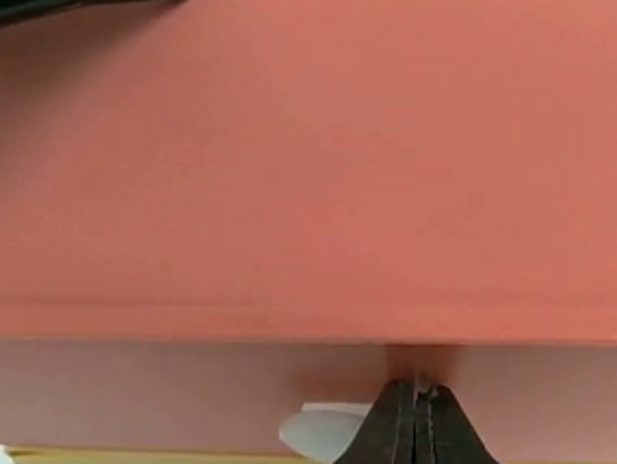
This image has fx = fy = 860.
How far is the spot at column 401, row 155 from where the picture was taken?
It's 14.6 cm away.

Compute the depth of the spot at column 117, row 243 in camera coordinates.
Depth: 14.9 cm.

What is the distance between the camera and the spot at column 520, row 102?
Close to 14.7 cm.

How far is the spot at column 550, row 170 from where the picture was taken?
Somewhere near 13.9 cm.

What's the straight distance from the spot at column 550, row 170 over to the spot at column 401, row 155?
I'd say 2.6 cm.

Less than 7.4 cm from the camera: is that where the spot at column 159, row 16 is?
no

